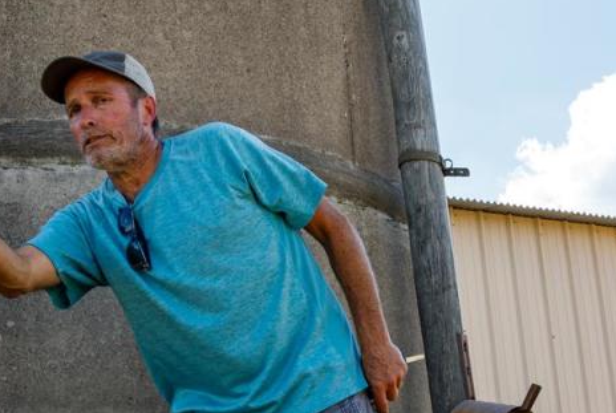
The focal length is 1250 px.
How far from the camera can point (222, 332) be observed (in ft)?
9.34

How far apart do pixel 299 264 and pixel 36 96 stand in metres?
1.25

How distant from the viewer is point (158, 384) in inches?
122

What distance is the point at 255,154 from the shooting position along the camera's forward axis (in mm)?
3003

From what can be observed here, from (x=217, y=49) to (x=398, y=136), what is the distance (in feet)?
2.81

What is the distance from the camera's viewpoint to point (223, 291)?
2.87m

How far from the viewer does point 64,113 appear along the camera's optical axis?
384 cm

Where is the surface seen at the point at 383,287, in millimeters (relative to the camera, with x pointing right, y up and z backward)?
(252, -274, -4339)

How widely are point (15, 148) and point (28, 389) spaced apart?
74 centimetres

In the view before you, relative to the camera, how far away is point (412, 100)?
4621 millimetres

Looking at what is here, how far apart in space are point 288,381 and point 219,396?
0.18 meters

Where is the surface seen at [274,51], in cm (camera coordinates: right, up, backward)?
(-11, 52, -423)

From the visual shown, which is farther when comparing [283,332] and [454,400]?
[454,400]

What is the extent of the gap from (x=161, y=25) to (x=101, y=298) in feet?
2.99

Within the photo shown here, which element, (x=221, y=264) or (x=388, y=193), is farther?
(x=388, y=193)

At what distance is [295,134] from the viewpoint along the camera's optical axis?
4211mm

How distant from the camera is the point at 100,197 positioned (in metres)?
3.11

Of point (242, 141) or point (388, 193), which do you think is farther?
point (388, 193)

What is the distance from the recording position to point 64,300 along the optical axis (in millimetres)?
3116

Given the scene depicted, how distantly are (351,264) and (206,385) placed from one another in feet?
1.51

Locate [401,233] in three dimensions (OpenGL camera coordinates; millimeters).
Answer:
(333, -94, -4574)
